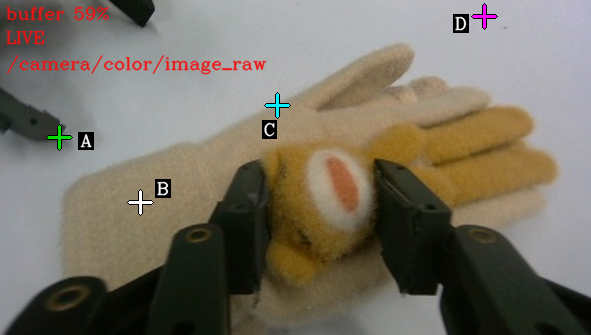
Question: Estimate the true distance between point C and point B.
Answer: 93 millimeters.

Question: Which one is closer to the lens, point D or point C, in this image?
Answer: Point C.

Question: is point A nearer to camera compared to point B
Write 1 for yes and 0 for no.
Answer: 0

